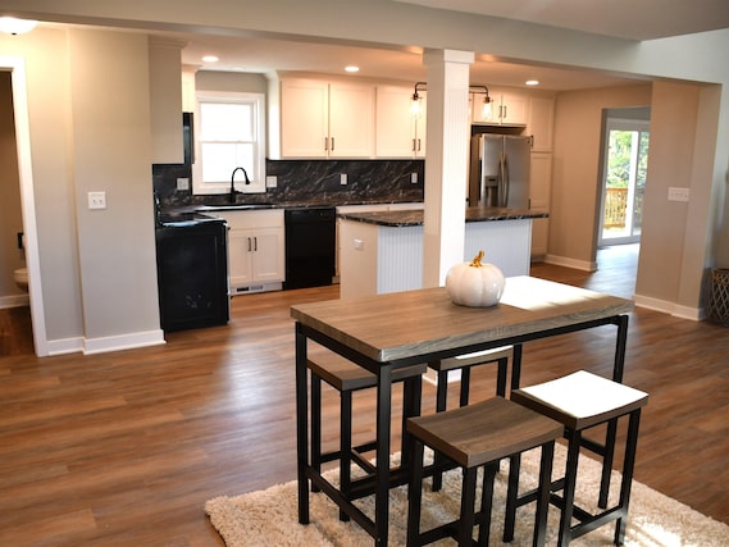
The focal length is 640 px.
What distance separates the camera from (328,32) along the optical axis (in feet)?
10.8

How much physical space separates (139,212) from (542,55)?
9.68 feet

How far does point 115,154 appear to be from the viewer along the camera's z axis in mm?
4407

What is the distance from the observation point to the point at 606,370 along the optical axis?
4430 millimetres

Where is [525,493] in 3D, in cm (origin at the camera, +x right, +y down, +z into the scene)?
(67, 91, 267)

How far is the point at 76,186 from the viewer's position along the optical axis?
4.32m

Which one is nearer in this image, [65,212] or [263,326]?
[65,212]

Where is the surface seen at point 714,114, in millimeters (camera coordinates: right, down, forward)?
(2964, -1347, 5498)

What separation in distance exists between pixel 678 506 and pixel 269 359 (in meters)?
2.72

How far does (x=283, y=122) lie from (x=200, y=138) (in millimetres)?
886

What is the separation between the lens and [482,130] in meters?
8.19

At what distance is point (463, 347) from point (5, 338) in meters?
4.16

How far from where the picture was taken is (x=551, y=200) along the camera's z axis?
8.55 meters

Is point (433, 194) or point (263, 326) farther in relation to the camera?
point (263, 326)

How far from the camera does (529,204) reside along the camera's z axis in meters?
8.30

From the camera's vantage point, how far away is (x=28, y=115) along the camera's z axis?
13.9 ft

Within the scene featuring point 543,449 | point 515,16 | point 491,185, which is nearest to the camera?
point 543,449

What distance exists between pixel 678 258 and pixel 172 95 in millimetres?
4635

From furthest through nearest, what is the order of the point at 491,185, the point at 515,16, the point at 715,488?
1. the point at 491,185
2. the point at 515,16
3. the point at 715,488

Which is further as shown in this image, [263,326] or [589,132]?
[589,132]

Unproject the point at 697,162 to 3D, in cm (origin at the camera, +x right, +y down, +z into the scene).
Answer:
(290, -97, 565)

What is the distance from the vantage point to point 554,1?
11.5 ft

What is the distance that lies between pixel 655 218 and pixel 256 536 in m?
5.06
